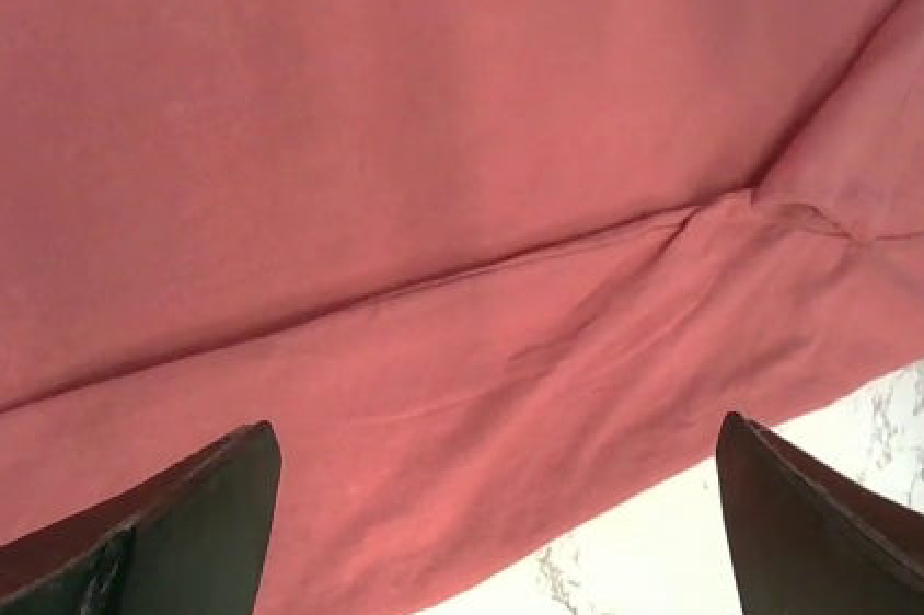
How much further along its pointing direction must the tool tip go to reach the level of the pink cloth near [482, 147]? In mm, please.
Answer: Looking down the gripper's axis, the fingertips are behind the pink cloth near [482, 147] by 163 millimetres.
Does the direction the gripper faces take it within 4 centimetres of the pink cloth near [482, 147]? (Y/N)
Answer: N
